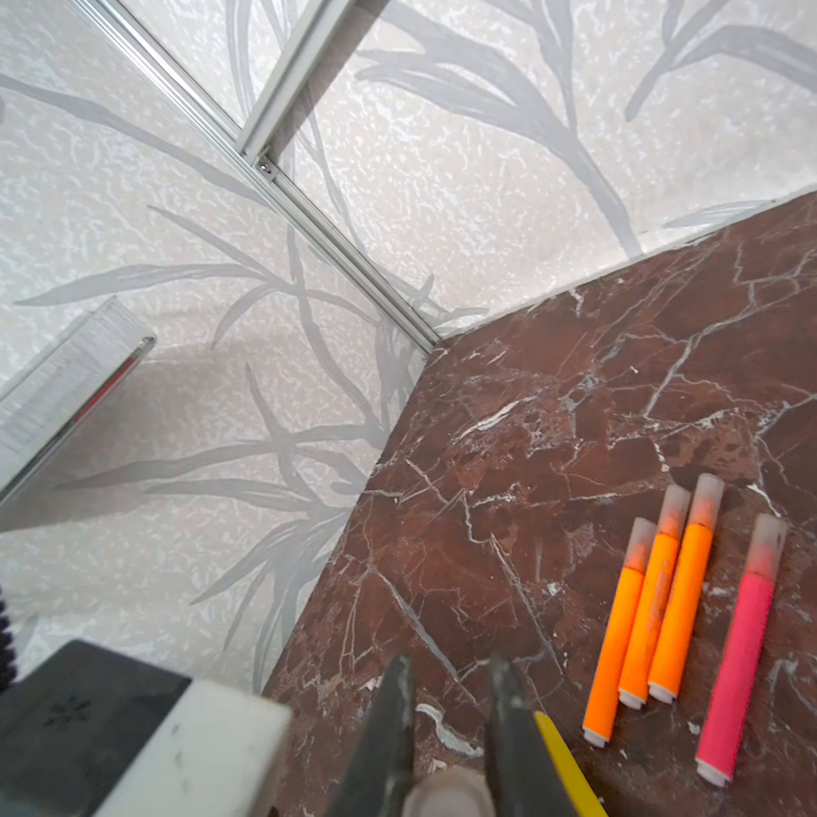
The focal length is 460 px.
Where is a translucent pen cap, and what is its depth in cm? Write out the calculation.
Pixel: (771, 529)
Endpoints: (759, 574), (773, 516)
Apparent size = √((773 - 759)² + (574 - 516)²) = 60 px
True size ≈ 3.3 cm
Depth = focal length · true size / apparent size = 460 · 3.3 / 60 = 25.3 cm
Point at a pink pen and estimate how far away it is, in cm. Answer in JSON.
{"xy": [730, 699], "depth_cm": 23.1}
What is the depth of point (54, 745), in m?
0.07
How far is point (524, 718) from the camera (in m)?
0.07
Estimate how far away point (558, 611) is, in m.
0.34
